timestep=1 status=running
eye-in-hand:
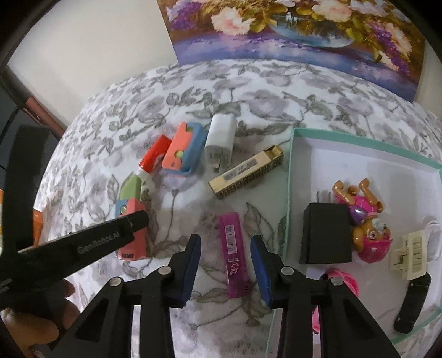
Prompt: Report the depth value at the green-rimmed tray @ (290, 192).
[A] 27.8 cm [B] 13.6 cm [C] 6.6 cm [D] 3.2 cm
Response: [B]

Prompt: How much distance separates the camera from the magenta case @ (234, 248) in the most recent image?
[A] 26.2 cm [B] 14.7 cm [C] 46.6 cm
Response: [B]

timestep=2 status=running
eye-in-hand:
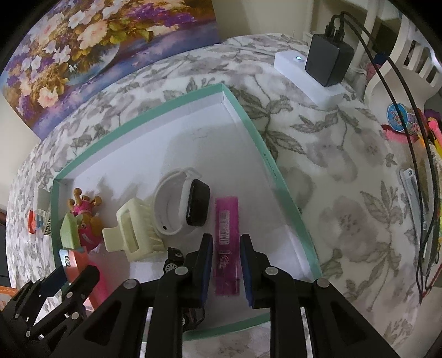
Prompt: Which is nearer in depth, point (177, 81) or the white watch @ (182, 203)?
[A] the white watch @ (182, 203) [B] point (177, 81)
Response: [A]

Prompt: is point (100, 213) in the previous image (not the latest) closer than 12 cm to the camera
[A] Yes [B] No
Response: [B]

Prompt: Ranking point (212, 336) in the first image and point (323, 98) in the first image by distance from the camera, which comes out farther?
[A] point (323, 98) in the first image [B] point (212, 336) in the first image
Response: [A]

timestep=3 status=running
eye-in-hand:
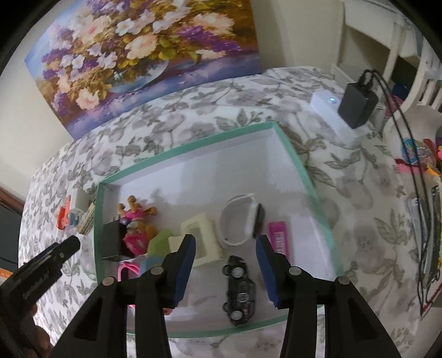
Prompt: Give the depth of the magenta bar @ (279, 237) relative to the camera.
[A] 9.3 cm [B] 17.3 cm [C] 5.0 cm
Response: [B]

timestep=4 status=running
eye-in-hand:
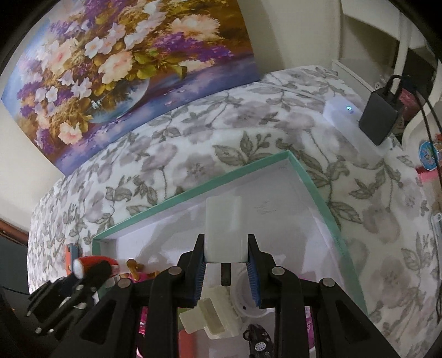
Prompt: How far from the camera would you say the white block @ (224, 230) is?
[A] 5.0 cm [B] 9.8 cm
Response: [B]

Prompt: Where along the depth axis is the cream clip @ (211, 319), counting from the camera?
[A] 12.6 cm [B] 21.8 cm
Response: [A]

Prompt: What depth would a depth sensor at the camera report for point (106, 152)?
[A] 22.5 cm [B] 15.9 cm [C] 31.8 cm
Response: [C]

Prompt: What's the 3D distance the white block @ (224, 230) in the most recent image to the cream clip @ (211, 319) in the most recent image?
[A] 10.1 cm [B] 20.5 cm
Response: [A]

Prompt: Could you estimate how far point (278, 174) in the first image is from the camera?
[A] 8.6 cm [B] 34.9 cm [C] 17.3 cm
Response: [C]

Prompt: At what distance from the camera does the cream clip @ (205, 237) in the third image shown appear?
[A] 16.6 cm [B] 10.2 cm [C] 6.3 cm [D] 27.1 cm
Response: [A]

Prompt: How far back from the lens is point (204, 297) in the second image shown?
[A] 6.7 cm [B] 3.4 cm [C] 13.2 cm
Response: [A]

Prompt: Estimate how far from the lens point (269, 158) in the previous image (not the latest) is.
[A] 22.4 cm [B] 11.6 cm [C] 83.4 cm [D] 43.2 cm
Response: [A]

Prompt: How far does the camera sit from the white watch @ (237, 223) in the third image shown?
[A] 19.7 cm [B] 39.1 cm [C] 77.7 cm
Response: [A]

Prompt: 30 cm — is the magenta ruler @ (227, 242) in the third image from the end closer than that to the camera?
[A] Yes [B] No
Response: [A]

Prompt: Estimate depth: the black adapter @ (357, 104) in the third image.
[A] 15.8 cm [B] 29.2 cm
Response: [A]

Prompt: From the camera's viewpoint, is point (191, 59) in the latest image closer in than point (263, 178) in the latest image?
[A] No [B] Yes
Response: [A]

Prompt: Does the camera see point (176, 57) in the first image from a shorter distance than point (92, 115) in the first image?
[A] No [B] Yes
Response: [B]

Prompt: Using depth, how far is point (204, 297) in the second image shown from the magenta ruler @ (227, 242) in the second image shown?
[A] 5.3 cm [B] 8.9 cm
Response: [A]

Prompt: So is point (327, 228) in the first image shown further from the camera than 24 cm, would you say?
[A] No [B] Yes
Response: [A]

